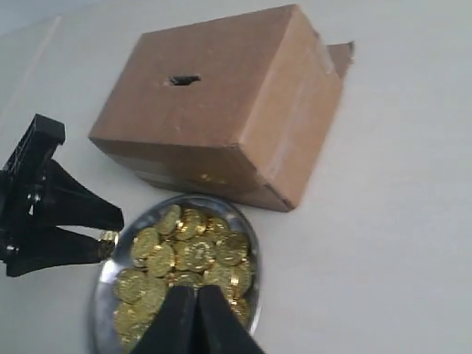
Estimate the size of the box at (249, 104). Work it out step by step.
True size ≈ 21.5 cm
Edges: (130, 57), (325, 135)
Size in pixels = sqrt((325 - 130)^2 + (135 - 57)^2) = 210 px
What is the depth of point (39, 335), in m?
0.531
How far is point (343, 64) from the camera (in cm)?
44.2
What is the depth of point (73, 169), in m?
0.660
